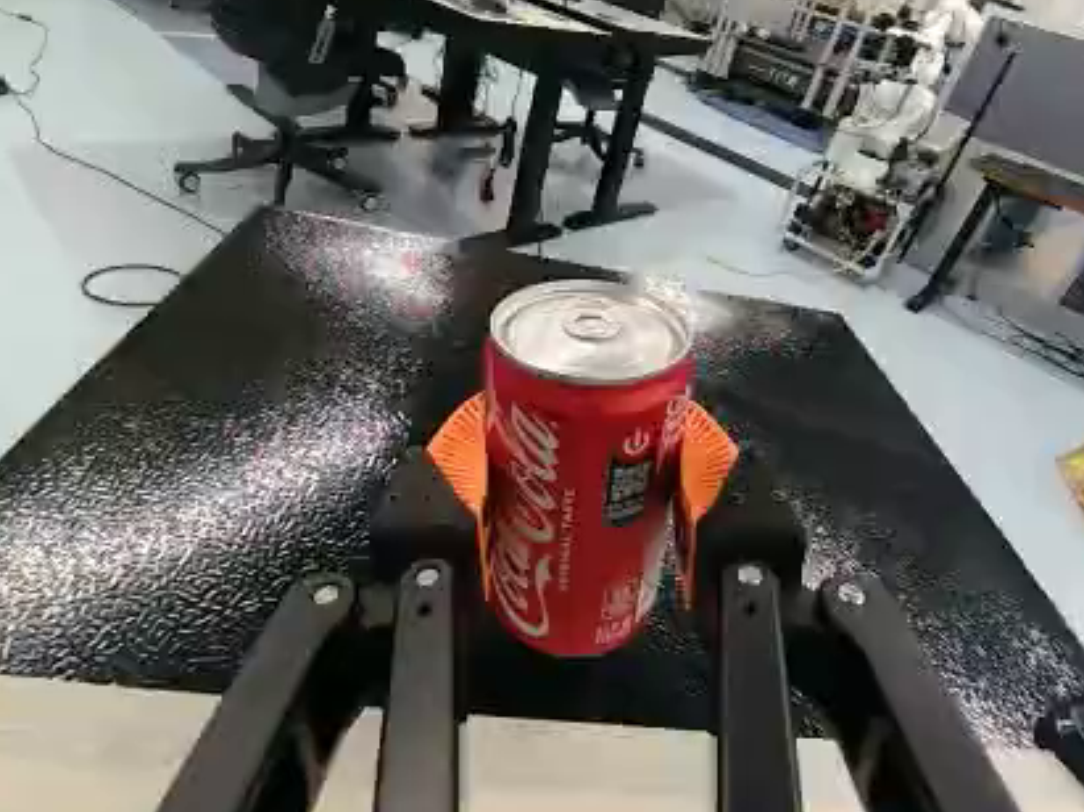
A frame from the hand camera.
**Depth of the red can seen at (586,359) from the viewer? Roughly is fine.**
0.15 m

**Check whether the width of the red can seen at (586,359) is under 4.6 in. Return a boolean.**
true

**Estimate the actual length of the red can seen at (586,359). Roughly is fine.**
0.11 m

